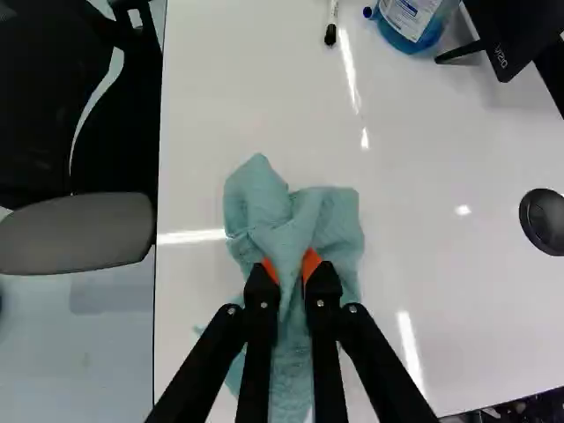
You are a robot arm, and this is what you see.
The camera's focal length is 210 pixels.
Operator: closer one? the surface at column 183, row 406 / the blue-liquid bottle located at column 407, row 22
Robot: The surface at column 183, row 406.
